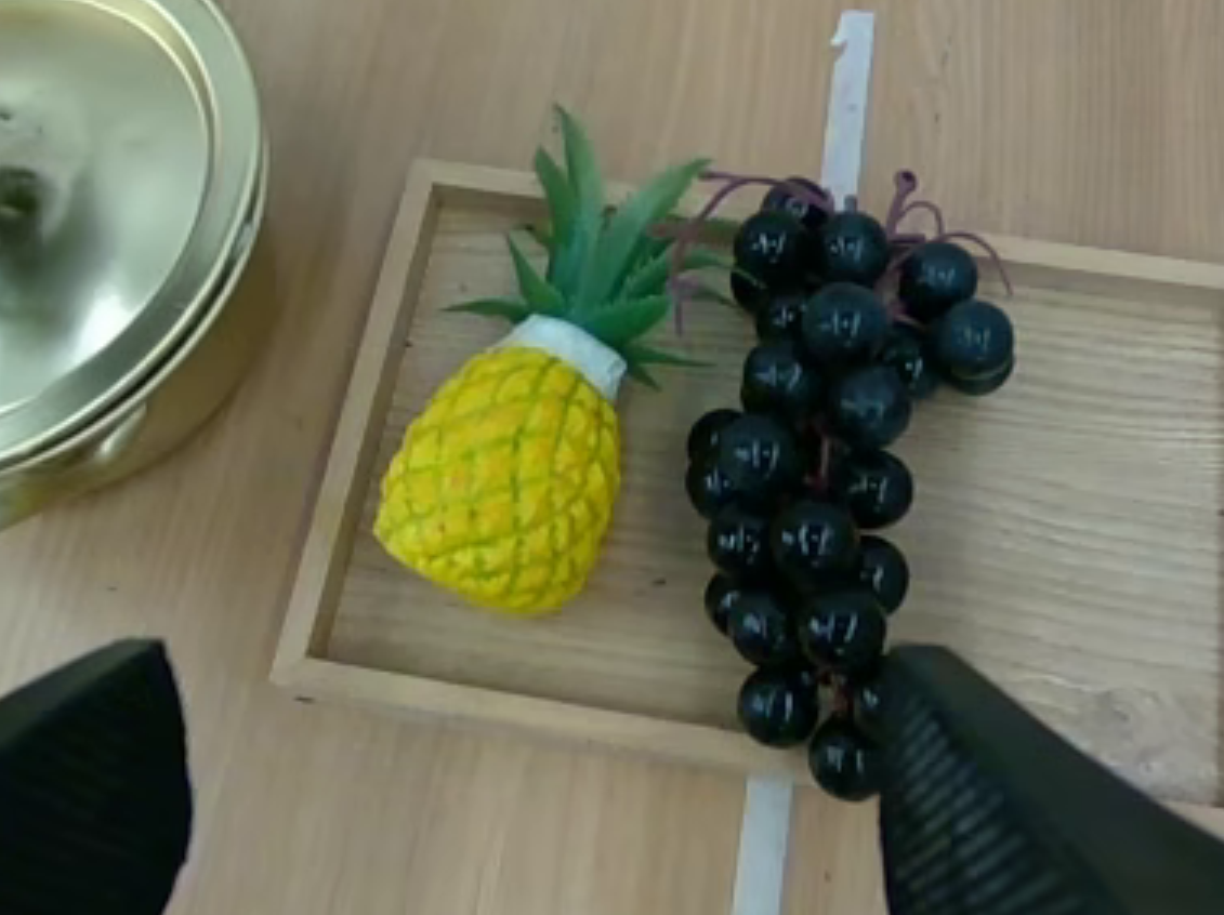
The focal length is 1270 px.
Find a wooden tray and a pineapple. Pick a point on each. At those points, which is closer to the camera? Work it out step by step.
Wooden tray: pixel (1095, 540), depth ≈ 34.9 cm
Pineapple: pixel (504, 478), depth ≈ 30.1 cm
Compare the depths: 30.1 < 34.9
Closer to the camera: pineapple
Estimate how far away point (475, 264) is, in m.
0.388
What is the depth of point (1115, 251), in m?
0.392
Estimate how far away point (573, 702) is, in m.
0.337
